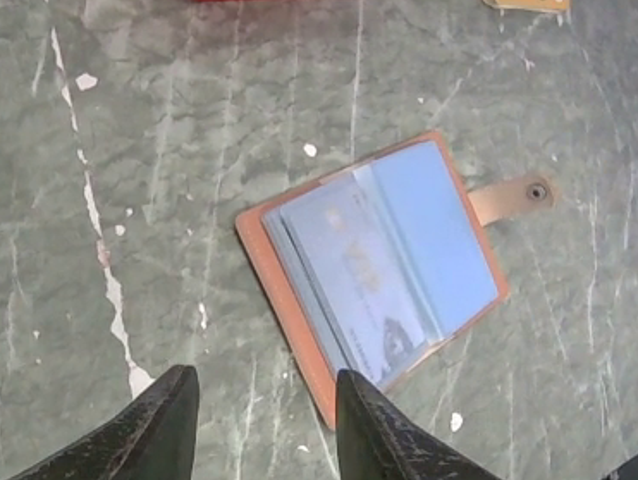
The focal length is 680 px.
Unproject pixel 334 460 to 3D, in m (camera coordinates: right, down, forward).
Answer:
(0.007, 0.099, 0.296)

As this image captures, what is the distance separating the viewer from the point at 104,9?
0.278 metres

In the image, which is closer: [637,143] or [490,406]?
[490,406]

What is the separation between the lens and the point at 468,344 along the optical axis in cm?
37.4

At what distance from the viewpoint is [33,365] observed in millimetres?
223

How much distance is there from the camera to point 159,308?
0.851ft

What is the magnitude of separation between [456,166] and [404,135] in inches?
1.71

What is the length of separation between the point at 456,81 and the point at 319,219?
0.171 metres

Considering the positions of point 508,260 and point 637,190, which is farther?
point 637,190

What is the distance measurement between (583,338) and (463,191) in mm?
145

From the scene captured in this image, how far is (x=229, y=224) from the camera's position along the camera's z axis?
29.2cm

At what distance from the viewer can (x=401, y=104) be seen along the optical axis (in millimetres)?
387

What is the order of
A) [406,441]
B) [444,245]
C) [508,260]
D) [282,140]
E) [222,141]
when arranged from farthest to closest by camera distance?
[508,260], [444,245], [282,140], [222,141], [406,441]

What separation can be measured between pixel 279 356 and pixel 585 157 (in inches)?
12.76

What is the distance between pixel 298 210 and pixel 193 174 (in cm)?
4.8

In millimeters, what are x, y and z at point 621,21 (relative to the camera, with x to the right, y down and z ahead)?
(257, -185, 609)

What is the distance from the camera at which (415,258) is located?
0.343 m

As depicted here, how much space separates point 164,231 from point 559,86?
1.158 feet

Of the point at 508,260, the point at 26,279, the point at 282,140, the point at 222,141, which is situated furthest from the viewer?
the point at 508,260

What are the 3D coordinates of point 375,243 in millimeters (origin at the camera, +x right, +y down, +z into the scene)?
(27, 2, 328)

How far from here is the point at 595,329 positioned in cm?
46.5

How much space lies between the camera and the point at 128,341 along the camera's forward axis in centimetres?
24.8

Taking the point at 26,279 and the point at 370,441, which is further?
the point at 26,279
